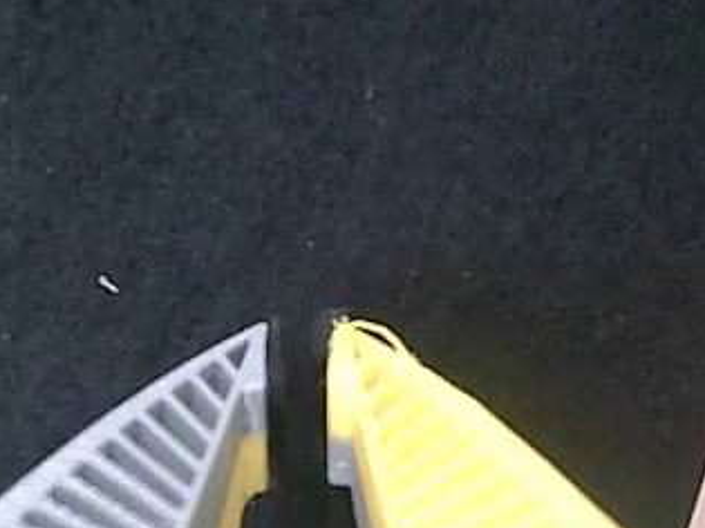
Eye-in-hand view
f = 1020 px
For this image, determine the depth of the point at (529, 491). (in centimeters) About 10.0 centimeters.
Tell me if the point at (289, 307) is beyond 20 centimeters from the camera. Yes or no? No.
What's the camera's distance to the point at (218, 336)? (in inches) Roughly 5.7 inches.
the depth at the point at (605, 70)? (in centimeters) Close to 15.2 centimeters.
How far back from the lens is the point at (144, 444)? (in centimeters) 11.0 centimeters from the camera.
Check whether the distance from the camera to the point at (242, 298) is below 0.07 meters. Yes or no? No.
